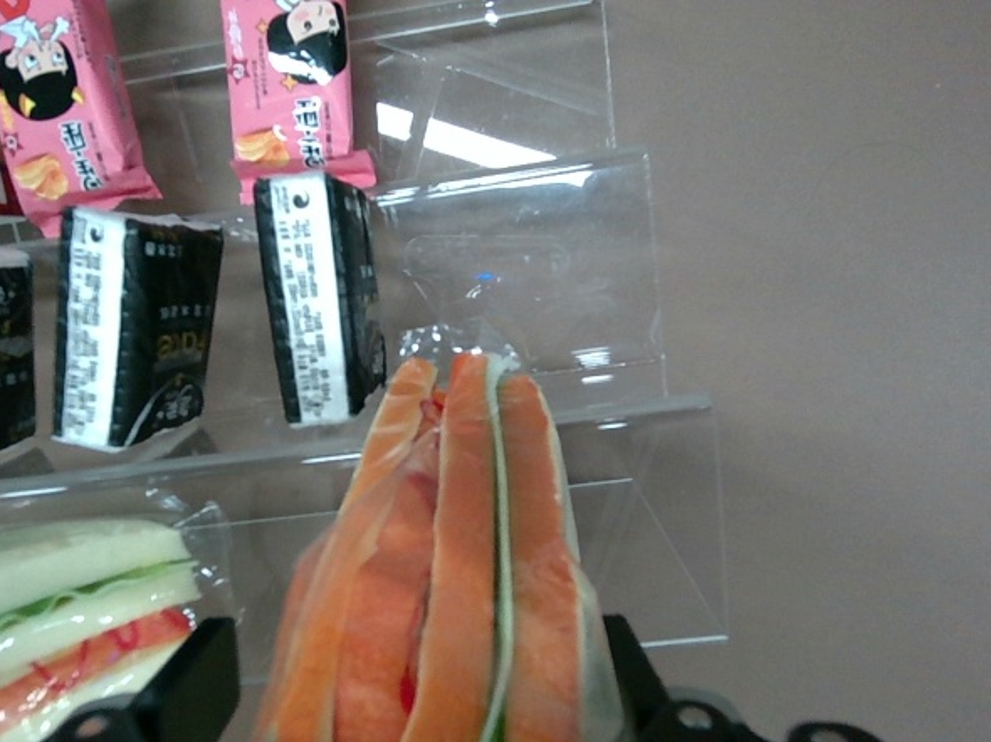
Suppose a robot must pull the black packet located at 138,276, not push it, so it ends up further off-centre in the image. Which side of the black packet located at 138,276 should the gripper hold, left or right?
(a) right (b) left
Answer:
(b)
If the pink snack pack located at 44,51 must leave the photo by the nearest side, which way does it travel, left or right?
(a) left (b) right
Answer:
(a)
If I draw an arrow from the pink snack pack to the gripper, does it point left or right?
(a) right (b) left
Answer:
(a)
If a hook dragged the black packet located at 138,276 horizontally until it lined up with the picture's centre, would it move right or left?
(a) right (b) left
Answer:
(a)
